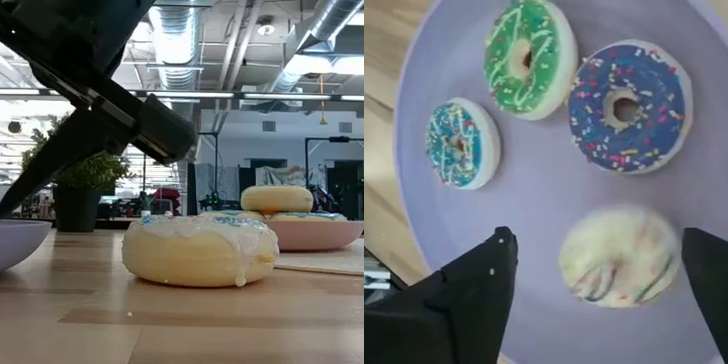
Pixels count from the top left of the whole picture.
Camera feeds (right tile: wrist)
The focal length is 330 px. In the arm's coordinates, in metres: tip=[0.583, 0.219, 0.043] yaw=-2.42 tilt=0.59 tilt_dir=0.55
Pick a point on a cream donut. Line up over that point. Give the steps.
Cream donut: at (619, 256)
Spot straight below the gripper: (630, 218)
Gap right in the picture: about -0.002 m
Gap up in the picture: about -0.014 m
Picture right, in the arm's axes = (cos(yaw), sin(yaw)) = (cos(-2.42), sin(-2.42)) = (-0.751, -0.661)
Picture up, in the arm's axes = (-sin(yaw), cos(yaw)) = (0.661, -0.751)
Move = gap right * picture right + gap up * picture up = -0.002 * (-0.751, -0.661) + (-0.014) * (0.661, -0.751) = (-0.008, 0.012) m
Target = tip + move = (0.583, 0.219) + (-0.008, 0.012) = (0.575, 0.231) m
Distance to move = sqrt((-0.008)^2 + 0.012^2) = 0.014 m
Already lined up (within 0.02 m)? 0.014 < 0.02, so yes
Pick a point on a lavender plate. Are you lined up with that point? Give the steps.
Lavender plate: at (720, 202)
Spot straight below the gripper: (630, 218)
Gap right in the picture: about 0.031 m
Gap up in the picture: about 0.009 m
Picture right, in the arm's axes = (cos(yaw), sin(yaw)) = (cos(-2.42), sin(-2.42)) = (-0.751, -0.661)
Picture up, in the arm's axes = (-sin(yaw), cos(yaw)) = (0.661, -0.751)
Move = gap right * picture right + gap up * picture up = 0.031 * (-0.751, -0.661) + 0.009 * (0.661, -0.751) = (-0.017, -0.027) m
Target = tip + move = (0.583, 0.219) + (-0.017, -0.027) = (0.566, 0.192) m
Distance to move = sqrt((-0.017)^2 + (-0.027)^2) = 0.032 m
Lined up (within 0.02 m)? 0.032 >= 0.02, so no
